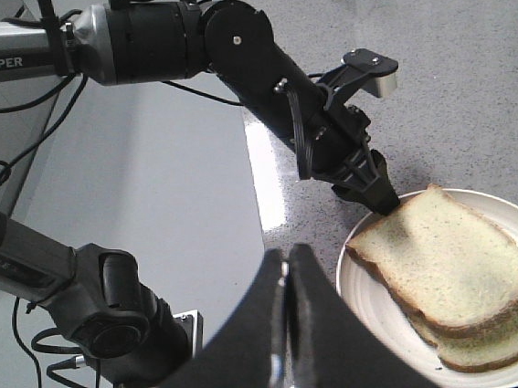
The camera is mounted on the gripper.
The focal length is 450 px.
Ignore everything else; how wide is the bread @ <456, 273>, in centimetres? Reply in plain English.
The bread @ <456, 273> is approximately 13.3 centimetres in width.

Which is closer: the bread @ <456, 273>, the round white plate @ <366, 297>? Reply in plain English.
Of the bread @ <456, 273> and the round white plate @ <366, 297>, nearest the camera position is the bread.

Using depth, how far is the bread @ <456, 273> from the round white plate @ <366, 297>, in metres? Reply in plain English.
distance from the bread @ <456, 273> to the round white plate @ <366, 297> is roughly 0.095 metres

